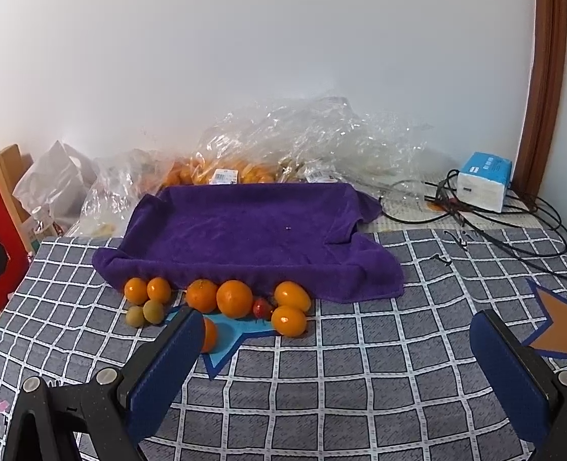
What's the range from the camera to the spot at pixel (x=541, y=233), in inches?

15.1

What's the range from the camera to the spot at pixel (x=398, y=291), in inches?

13.3

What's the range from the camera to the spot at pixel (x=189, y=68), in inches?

22.6

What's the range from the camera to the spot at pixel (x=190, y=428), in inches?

9.0

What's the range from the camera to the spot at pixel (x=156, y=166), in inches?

22.8

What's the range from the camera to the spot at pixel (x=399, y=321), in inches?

12.1

